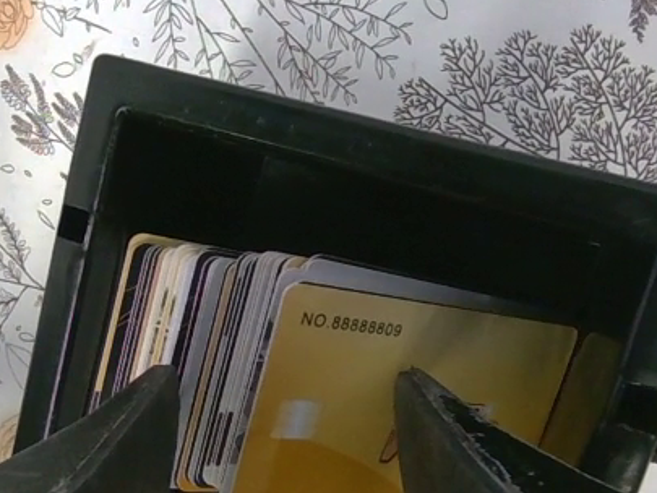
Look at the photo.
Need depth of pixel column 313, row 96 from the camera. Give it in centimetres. 21.0 cm
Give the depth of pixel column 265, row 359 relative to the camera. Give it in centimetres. 13.5 cm
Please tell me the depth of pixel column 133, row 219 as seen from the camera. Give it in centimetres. 15.5 cm
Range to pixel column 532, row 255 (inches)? 7.3 in
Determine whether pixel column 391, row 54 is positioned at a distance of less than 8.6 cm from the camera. no
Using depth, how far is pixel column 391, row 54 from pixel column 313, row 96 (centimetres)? 2.5 cm
